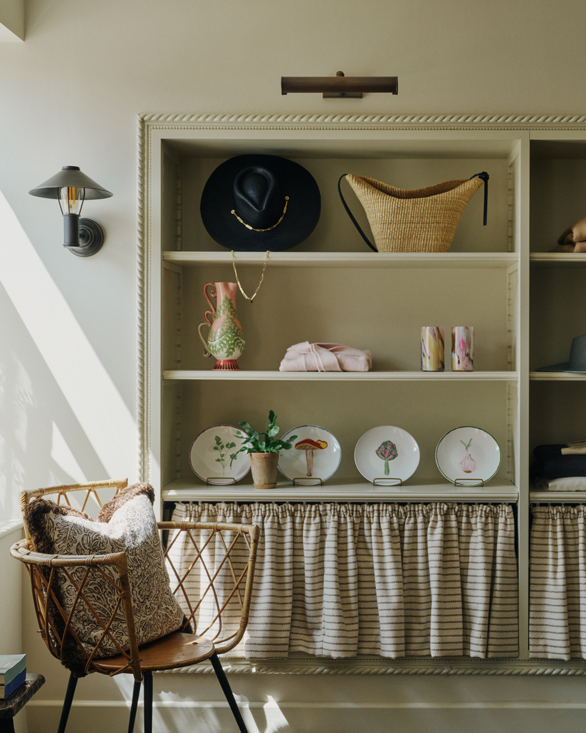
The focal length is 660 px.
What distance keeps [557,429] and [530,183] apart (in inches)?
38.9

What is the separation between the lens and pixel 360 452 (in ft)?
8.48

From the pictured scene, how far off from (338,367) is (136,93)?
50.4 inches

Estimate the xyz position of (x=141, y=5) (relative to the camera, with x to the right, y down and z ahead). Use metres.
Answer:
(-0.57, -1.36, 2.47)

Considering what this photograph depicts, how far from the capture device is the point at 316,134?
2413mm

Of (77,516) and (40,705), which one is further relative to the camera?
(40,705)

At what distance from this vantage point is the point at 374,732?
97.2 inches

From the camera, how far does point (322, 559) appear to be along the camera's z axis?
243 centimetres

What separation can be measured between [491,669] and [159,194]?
2151 millimetres

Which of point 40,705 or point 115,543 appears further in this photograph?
point 40,705

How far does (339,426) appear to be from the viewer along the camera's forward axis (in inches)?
106

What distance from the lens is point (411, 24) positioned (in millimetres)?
2454

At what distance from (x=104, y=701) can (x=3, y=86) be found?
236 cm

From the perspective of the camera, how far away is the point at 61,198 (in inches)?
91.9

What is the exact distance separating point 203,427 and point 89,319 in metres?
0.63

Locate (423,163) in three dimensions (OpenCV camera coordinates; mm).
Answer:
(527, -821, 2661)

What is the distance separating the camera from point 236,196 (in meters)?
2.48

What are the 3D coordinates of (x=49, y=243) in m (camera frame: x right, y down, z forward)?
(-0.93, -0.47, 2.50)

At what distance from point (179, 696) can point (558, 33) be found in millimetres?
2855

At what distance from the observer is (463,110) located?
2.44 metres

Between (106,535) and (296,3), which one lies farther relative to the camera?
(296,3)
